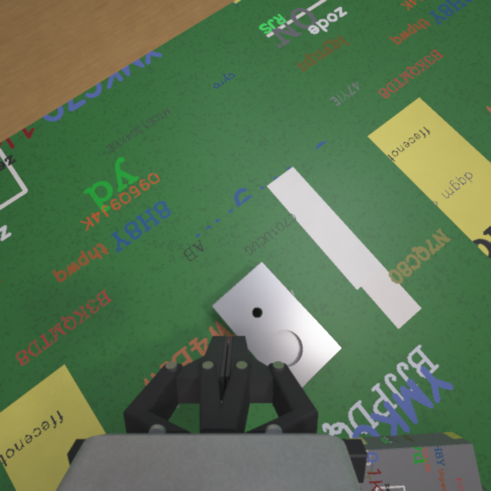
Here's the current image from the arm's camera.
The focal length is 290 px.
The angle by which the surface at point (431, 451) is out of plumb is 89°.
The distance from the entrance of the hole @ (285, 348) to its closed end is 0.005 m.
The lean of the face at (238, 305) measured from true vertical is 90°.
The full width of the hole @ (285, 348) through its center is 0.023 m.
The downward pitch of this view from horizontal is 76°.
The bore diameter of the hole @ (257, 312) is 0.007 m.
